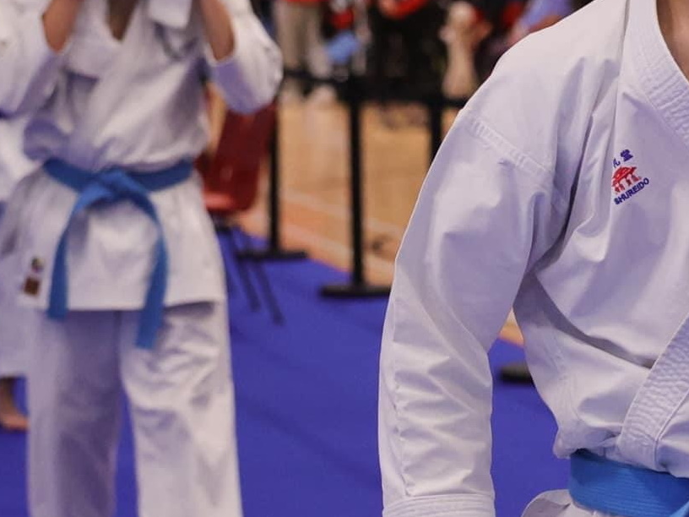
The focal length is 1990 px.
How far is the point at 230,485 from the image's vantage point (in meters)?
4.39

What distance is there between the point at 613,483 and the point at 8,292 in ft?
14.5

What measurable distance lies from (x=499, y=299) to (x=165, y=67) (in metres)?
2.55

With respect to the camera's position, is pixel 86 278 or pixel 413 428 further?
pixel 86 278

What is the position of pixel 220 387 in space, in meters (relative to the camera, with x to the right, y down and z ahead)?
(-0.27, 0.28, 4.44)

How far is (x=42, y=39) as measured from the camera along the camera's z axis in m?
4.27

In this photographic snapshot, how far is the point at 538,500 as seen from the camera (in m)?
2.14

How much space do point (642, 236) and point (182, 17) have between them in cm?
253

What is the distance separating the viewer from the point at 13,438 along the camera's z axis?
6.53 meters

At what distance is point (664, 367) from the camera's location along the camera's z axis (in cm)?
191

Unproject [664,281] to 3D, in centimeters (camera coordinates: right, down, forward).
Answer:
(31, 2, 192)

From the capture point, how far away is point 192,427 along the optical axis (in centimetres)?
435

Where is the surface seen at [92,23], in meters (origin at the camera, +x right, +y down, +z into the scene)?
(-0.55, -0.51, 4.38)

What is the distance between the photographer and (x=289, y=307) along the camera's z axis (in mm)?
8527

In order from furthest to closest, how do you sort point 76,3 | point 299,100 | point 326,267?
point 299,100 → point 326,267 → point 76,3

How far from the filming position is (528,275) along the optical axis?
80.9 inches

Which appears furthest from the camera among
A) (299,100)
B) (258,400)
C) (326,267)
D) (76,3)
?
(299,100)

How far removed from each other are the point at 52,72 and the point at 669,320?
8.55 feet

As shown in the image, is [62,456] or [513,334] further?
[513,334]

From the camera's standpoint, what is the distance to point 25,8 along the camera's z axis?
454 cm

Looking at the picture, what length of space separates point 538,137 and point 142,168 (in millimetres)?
2550

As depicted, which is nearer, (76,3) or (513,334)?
(76,3)

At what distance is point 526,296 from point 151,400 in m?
2.36
